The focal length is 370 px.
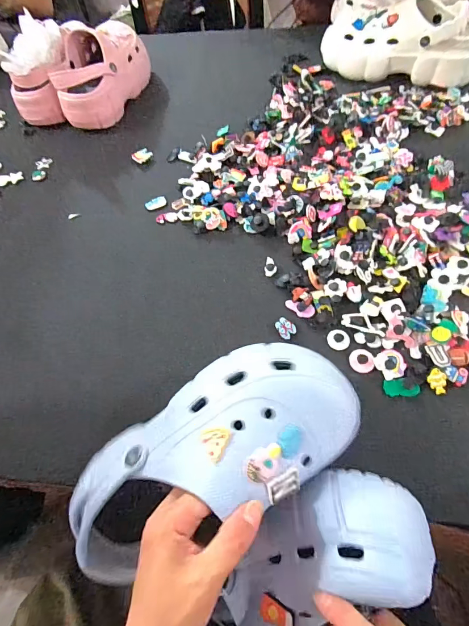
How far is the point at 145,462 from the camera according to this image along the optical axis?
10.77 inches

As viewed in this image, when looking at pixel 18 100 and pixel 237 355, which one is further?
pixel 18 100

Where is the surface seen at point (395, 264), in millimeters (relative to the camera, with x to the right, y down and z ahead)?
(202, -61, 459)

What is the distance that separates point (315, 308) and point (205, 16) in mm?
1229

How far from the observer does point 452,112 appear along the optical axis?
23.60 inches

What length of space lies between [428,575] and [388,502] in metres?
0.054

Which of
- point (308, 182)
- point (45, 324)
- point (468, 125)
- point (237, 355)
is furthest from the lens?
point (468, 125)

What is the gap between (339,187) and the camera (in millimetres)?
513

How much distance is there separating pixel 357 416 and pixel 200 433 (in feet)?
0.403

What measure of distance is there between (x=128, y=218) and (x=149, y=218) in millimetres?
33

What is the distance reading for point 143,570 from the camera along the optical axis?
22.8 cm

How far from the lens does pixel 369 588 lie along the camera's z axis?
238 millimetres

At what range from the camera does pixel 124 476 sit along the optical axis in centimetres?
27.1

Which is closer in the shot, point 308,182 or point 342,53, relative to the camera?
point 308,182

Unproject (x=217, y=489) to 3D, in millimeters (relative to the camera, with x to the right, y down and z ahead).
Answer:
(-12, 118, 244)

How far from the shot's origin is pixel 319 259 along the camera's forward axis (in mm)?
465

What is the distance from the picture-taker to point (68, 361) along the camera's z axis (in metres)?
0.448

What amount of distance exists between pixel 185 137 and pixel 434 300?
478 millimetres

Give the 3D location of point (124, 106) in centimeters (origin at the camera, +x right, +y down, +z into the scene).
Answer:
(-20.3, -38.0, 67.5)

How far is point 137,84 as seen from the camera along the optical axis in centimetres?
70.8

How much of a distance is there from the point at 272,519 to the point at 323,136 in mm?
557

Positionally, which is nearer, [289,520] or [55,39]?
[289,520]

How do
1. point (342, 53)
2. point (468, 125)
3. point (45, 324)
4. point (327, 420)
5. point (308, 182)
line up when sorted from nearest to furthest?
1. point (327, 420)
2. point (45, 324)
3. point (308, 182)
4. point (468, 125)
5. point (342, 53)
